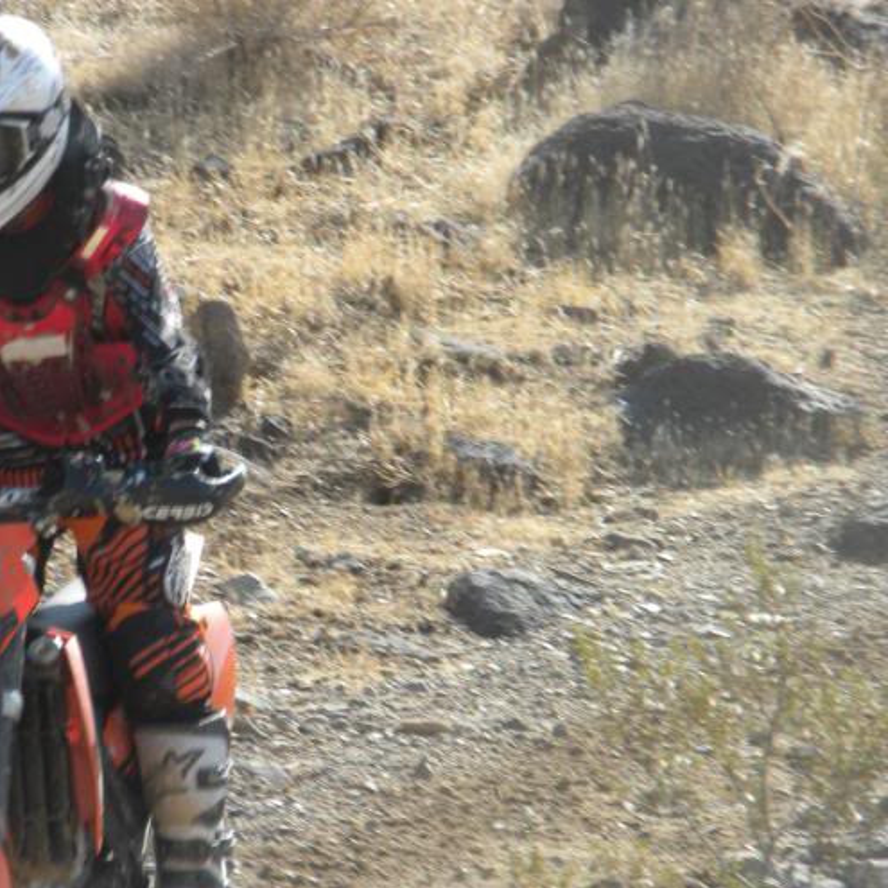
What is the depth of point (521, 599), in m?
22.43
